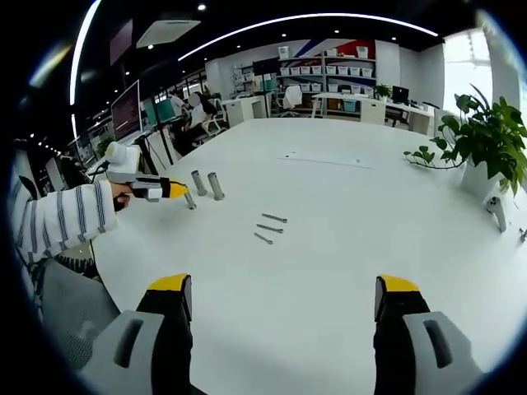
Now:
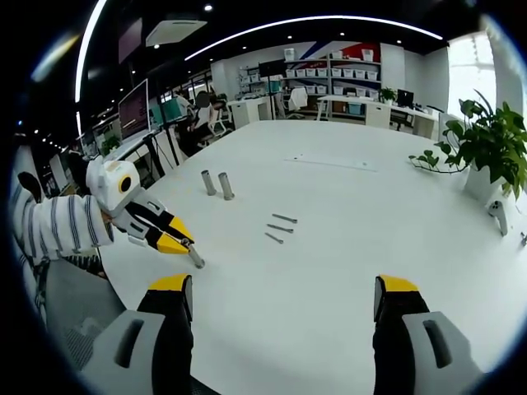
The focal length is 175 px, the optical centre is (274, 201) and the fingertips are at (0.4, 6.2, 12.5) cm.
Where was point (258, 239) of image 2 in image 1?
[248, 240]
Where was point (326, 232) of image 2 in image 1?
[318, 231]
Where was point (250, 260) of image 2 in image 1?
[240, 261]
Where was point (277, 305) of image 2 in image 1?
[268, 307]
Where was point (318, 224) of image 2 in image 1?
[309, 223]
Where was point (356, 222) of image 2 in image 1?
[349, 221]
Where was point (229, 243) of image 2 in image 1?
[219, 244]
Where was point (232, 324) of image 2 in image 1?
[226, 326]
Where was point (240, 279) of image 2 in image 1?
[232, 281]
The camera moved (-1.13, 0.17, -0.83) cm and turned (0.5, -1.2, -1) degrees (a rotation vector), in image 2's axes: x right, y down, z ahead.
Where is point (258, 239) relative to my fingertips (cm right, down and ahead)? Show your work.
In image 1: (248, 240)
Lens distortion: small
Corrected for the turn = (248, 240) rotated by (-0.5, 1.2, 1) degrees = (251, 241)
Disparity in x = 251 − 258 = -7 px, too small to triangulate
Depth ≈ 30.1 cm
Right of the camera ≈ -2.9 cm
Down from the camera ≈ 6.6 cm
From the fingertips = (right, down, depth) − fingertips = (-2.9, 6.6, 30.1) − (0.4, 6.2, 12.5) = (-3.3, 0.4, 17.6) cm
Between the fingers? no
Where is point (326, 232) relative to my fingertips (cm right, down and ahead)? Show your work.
In image 1: (318, 231)
Lens distortion: small
Corrected for the turn = (318, 231) rotated by (-0.5, 1.2, 1) degrees = (321, 234)
Disparity in x = 321 − 326 = -5 px, too small to triangulate
Depth ≈ 29.4 cm
Right of the camera ≈ 9.0 cm
Down from the camera ≈ 5.4 cm
From the fingertips = (right, down, depth) − fingertips = (9.0, 5.4, 29.4) − (0.4, 6.2, 12.5) = (8.6, -0.8, 16.9) cm
Between the fingers? no
